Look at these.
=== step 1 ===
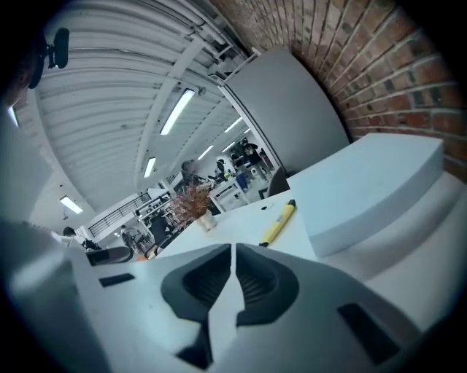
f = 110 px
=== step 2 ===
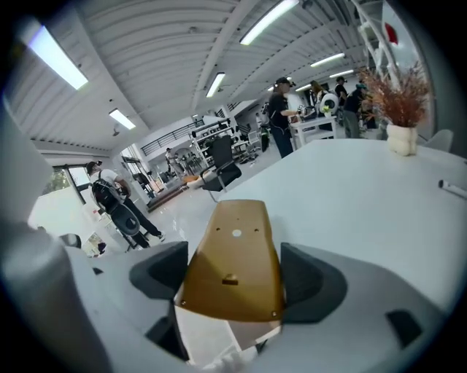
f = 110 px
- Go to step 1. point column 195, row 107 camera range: 249 cm
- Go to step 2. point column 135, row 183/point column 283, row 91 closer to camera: Point column 283, row 91
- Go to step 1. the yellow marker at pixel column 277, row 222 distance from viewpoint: 26 cm
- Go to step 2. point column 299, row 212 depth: 17 cm
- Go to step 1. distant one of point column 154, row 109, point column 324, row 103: Point column 154, row 109
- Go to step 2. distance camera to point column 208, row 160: 425 cm
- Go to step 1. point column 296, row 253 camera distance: 17 cm
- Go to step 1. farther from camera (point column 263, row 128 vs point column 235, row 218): Point column 263, row 128
